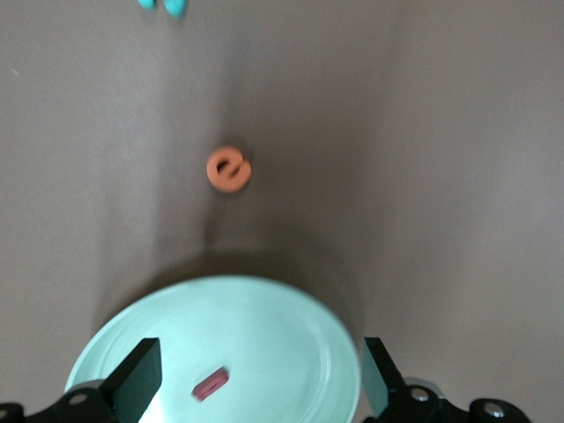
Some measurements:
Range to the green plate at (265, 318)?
~23.7 cm.
